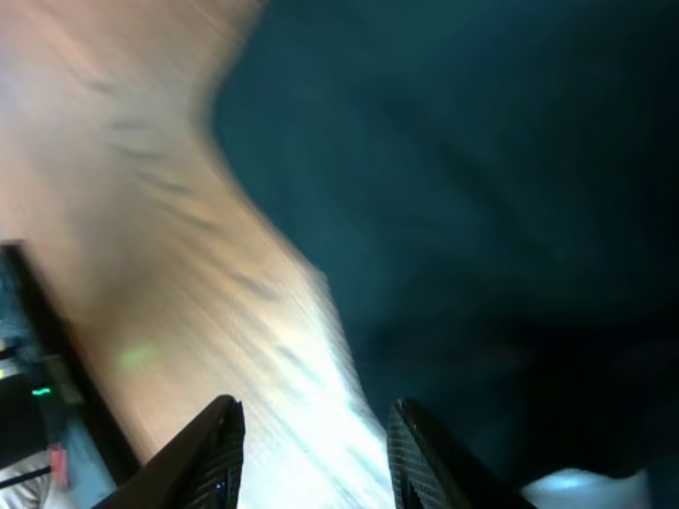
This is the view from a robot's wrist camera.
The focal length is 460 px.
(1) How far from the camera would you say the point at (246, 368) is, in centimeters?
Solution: 25.0 cm
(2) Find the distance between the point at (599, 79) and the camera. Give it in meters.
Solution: 0.142 m
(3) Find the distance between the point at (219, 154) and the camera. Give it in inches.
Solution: 9.4 in
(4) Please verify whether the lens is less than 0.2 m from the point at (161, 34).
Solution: Nope
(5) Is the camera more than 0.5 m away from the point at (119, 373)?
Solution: Nope
